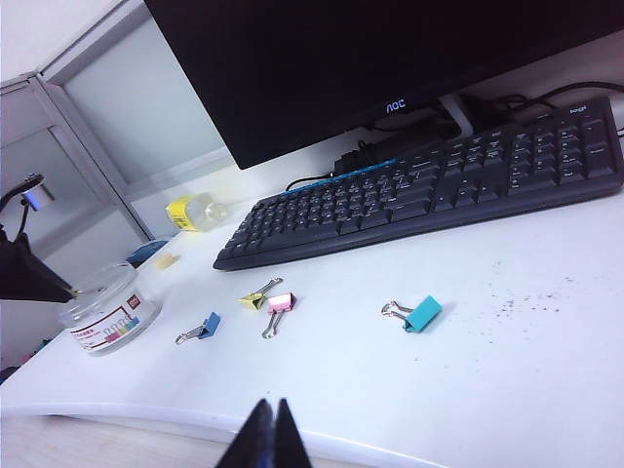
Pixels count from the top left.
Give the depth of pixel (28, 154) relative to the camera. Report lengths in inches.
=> ~31.2in
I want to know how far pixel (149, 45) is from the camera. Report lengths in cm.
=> ~68.9cm
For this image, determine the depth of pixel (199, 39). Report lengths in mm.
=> ~550mm
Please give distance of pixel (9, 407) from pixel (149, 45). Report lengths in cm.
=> ~53.2cm
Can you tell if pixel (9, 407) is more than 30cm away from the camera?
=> yes
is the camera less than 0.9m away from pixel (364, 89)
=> yes
